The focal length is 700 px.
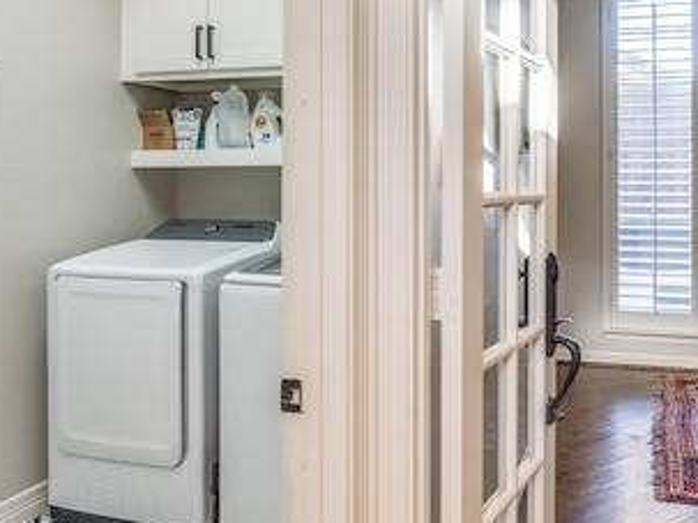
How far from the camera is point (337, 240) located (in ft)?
3.79

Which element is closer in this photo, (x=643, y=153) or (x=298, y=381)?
(x=298, y=381)

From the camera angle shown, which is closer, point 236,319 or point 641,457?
point 236,319

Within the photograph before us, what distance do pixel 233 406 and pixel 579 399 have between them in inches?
87.4

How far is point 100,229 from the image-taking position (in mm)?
3081

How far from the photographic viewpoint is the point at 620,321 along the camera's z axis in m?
4.51

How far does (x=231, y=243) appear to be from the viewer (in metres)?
2.99

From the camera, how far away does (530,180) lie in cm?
164

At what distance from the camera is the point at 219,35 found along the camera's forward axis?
9.35ft

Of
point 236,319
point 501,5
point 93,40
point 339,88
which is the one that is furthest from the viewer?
point 93,40

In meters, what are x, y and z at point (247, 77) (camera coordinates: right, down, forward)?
(-0.41, -0.77, 2.93)

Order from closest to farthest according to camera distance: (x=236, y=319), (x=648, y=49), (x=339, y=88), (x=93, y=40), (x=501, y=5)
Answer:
1. (x=339, y=88)
2. (x=501, y=5)
3. (x=236, y=319)
4. (x=93, y=40)
5. (x=648, y=49)

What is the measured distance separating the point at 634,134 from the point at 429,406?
3.67 m

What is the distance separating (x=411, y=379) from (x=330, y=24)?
0.60 metres

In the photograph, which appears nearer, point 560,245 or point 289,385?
point 289,385

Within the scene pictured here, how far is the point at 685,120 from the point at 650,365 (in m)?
1.61

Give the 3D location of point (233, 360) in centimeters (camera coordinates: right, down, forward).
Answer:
(-36, 32, 248)

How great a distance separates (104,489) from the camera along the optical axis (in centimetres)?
273

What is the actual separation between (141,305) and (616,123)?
126 inches

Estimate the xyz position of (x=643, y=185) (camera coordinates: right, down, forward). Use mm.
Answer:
(1934, -491, 4335)

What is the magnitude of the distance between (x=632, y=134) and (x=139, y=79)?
3.00m

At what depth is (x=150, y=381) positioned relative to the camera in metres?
2.57

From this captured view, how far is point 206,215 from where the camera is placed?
335cm
